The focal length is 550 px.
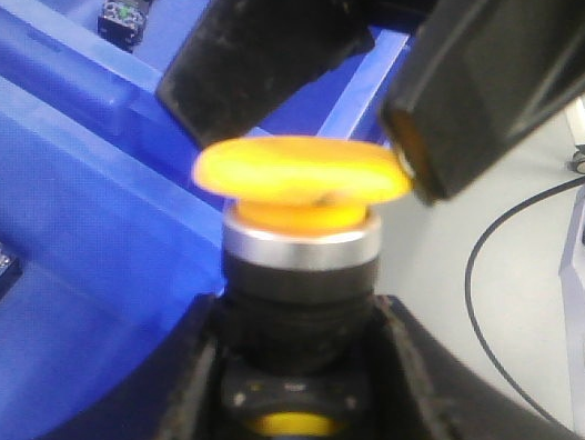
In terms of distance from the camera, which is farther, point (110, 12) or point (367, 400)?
point (110, 12)

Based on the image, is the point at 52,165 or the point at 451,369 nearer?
the point at 451,369

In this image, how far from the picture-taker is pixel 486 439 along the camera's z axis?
6.6 centimetres

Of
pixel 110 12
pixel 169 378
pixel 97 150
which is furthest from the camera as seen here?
pixel 110 12

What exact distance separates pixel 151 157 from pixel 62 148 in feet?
0.29

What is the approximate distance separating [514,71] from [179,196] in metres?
0.17

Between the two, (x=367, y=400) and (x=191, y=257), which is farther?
(x=191, y=257)

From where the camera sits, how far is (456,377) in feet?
0.27

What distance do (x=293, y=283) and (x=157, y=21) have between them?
1.611ft

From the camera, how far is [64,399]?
336mm

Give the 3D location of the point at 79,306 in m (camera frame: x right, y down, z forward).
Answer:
(-0.140, 0.056, 0.362)

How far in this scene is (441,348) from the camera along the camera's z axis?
3.70 inches

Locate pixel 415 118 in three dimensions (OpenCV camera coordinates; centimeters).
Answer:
(1.9, -1.5, 8.3)

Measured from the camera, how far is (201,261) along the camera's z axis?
0.26m

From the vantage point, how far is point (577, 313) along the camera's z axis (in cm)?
49.4

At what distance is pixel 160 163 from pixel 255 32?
0.19m

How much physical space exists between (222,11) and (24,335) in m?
0.28

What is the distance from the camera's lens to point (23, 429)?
32.4 centimetres

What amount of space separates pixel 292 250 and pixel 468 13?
45 mm

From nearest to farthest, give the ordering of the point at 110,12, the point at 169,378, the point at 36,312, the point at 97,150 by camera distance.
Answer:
the point at 169,378, the point at 97,150, the point at 36,312, the point at 110,12

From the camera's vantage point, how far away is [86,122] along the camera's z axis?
0.30 m

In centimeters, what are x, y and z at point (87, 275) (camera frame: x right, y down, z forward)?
(-12.7, 3.4, 34.0)

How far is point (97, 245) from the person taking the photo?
29.9 cm
